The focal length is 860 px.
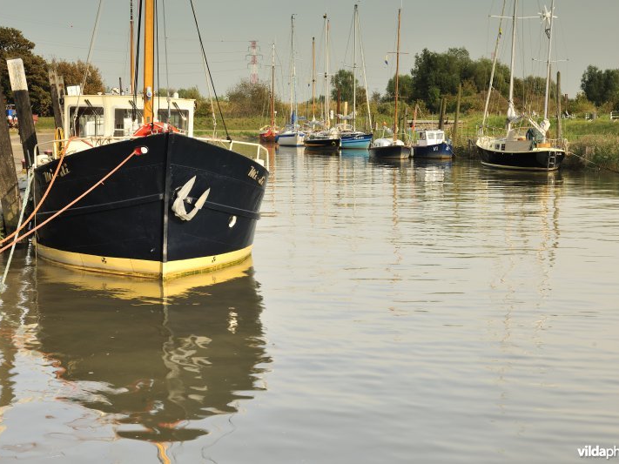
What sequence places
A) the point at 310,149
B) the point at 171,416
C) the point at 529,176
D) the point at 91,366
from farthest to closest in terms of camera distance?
1. the point at 310,149
2. the point at 529,176
3. the point at 91,366
4. the point at 171,416

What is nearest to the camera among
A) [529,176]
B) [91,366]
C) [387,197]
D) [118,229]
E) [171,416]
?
[171,416]

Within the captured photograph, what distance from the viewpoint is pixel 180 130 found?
16198 millimetres

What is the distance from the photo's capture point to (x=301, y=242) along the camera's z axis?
17.8 metres

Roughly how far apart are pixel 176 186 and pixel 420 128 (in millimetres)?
67598

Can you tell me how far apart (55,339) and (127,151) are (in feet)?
11.4

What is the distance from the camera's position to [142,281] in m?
13.0

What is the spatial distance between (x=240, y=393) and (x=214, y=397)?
10.1 inches

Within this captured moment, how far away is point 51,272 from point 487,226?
10.8 metres

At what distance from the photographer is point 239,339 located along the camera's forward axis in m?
9.82

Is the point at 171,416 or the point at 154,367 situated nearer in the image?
the point at 171,416

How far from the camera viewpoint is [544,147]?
43.6 m

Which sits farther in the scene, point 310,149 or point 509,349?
point 310,149

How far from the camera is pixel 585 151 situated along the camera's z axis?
153ft

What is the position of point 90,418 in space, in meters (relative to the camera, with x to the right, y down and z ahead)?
(-1.80, 1.54, 7.08)

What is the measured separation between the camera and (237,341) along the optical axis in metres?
9.73

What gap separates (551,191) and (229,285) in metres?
21.5

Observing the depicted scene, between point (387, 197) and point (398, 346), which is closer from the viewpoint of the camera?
point (398, 346)

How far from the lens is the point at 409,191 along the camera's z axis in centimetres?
3178

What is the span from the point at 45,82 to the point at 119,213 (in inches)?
2776

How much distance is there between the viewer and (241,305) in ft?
38.5

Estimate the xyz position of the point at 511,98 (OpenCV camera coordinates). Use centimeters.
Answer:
(1137, -750, 4865)

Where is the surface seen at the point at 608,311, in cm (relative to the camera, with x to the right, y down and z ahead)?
(389, 103, 1130)
